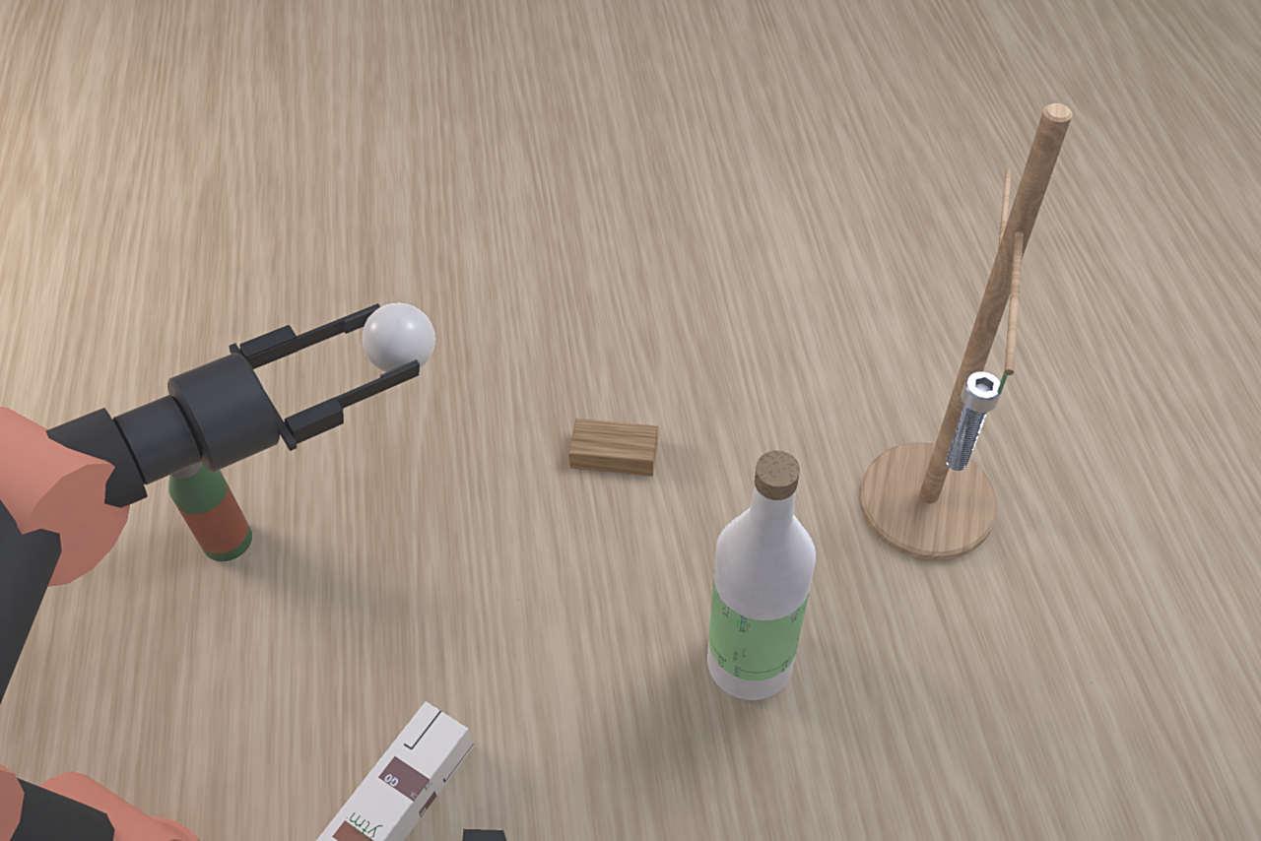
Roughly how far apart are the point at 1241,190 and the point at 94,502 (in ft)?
4.173

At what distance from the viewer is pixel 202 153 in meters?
1.474

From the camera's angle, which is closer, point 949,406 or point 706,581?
point 949,406

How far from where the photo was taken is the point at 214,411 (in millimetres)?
847

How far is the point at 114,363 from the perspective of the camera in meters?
1.276

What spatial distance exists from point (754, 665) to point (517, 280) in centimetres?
55.3

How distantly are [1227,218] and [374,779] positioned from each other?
1111mm

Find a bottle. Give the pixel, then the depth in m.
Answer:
(211,512), 1.067 m

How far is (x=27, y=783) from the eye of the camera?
75.1 cm

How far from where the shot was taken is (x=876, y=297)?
1.313 m

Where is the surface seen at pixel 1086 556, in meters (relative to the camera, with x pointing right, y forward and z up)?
(0.424, 1.117, -0.127)

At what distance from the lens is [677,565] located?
3.671 ft

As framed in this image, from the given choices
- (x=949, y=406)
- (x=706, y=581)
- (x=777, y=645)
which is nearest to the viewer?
(x=777, y=645)

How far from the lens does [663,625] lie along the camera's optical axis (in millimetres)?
1082

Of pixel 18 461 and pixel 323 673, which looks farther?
pixel 323 673

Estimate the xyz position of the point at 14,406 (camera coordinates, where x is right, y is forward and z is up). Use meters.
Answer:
(-0.639, 1.245, 0.015)

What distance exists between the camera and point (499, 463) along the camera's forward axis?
3.908ft

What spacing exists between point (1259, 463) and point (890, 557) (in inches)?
15.27

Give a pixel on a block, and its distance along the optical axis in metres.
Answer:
(614, 447), 1.167 metres
